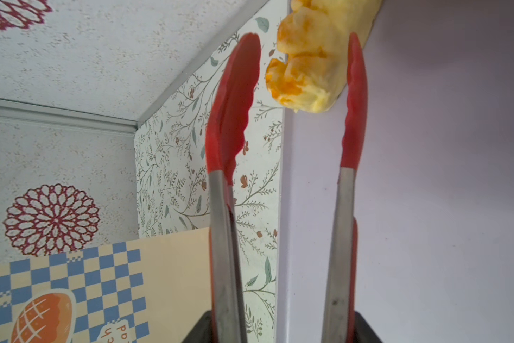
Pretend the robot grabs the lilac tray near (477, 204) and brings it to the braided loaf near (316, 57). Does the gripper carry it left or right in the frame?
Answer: Left
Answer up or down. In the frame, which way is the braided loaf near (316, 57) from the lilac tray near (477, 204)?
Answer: Up
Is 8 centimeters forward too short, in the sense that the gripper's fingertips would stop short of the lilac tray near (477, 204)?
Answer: Nope
